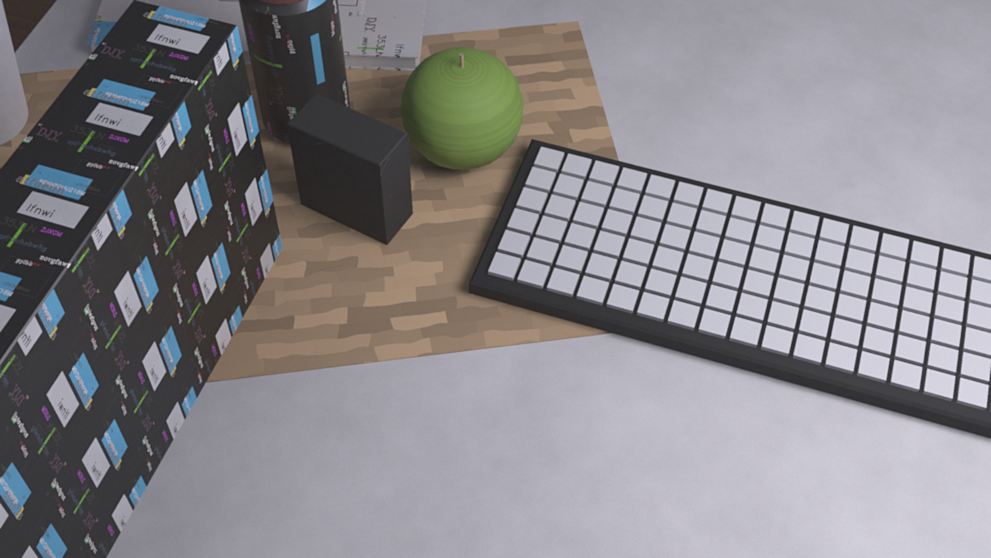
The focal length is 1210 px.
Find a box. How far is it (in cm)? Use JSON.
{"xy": [352, 168], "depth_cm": 73.4}
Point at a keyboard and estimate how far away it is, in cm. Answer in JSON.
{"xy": [747, 283], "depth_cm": 74.2}
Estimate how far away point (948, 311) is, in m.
0.73
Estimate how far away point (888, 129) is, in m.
0.85
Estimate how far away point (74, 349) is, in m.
0.56
